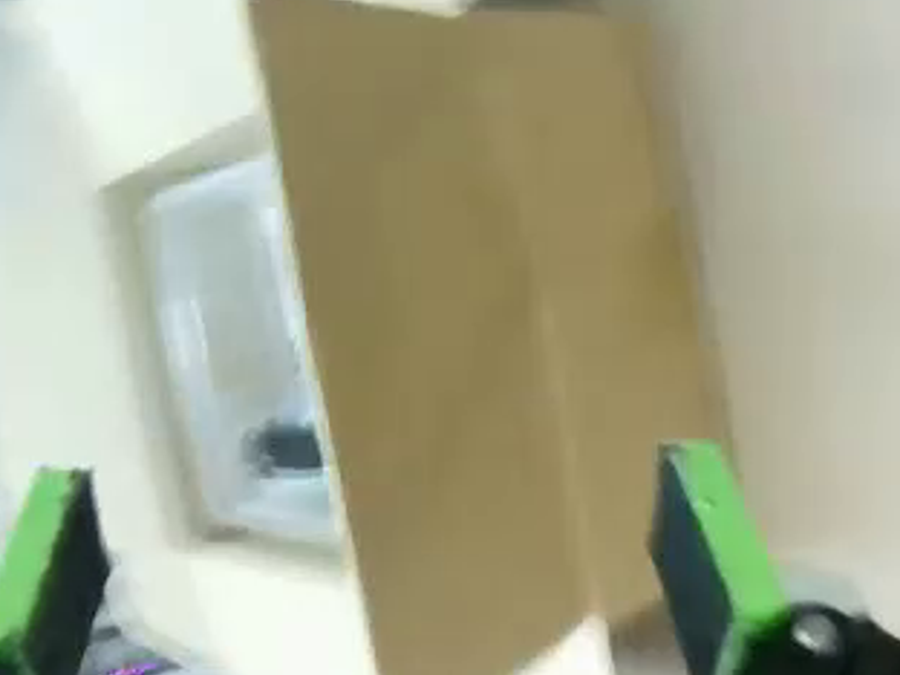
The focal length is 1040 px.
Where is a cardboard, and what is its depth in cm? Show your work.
Position in the image: (474, 162)
Endpoints: (444, 20), (566, 634)
Size in pixels = √((566 − 444)² + (634 − 20)²) = 626 px
Actual size ≈ 22.8 cm
Distance from the camera = focal length × actual size / size in pixels = 1040 × 22.8 / 626 = 37.9 cm
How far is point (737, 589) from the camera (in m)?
0.104
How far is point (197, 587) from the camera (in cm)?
64.1
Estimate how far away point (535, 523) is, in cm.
35.0
